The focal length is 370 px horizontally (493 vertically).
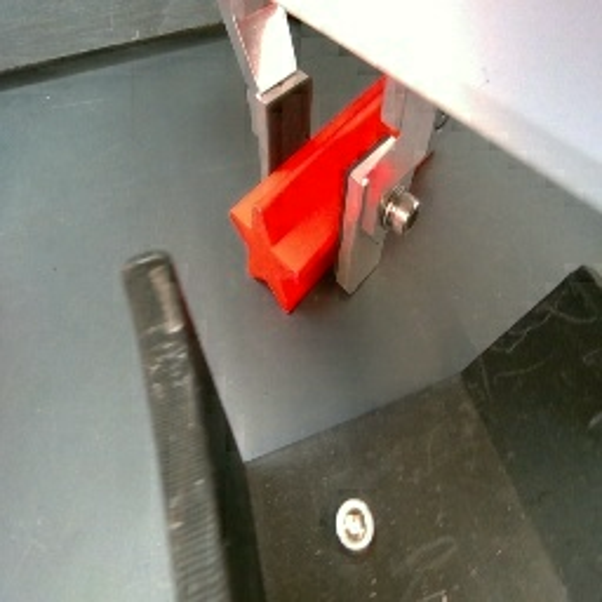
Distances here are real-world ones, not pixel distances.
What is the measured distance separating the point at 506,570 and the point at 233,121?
18.1cm

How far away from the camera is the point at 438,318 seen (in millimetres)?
134

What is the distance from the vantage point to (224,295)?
14.3 centimetres

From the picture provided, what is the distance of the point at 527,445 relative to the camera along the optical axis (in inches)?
3.88

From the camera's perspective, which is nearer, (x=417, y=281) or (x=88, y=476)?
(x=88, y=476)

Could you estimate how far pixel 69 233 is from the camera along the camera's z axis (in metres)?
0.162

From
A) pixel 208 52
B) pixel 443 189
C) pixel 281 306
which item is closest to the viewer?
pixel 281 306

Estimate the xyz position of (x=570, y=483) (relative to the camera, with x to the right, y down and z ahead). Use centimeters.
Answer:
(6.9, 3.4, 9.1)

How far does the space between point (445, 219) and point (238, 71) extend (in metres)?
0.137

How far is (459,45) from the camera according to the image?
6.6 centimetres

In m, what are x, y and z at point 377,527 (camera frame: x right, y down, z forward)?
(0.022, 0.045, 0.097)

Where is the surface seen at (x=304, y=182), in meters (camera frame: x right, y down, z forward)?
(0.004, -0.034, 0.137)

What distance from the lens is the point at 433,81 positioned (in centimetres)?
7.1

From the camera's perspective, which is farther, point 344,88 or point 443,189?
point 344,88

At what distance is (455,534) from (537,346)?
4.4 centimetres

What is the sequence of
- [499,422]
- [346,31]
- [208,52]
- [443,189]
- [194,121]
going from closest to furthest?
[346,31] < [499,422] < [443,189] < [194,121] < [208,52]

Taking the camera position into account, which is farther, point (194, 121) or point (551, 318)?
point (194, 121)

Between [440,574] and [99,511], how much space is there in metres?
0.096

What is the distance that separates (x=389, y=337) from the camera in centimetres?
13.1

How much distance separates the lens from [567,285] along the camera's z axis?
0.096m

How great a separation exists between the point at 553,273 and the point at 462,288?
37 mm

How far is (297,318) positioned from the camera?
0.136m

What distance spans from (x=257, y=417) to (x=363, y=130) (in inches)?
3.83
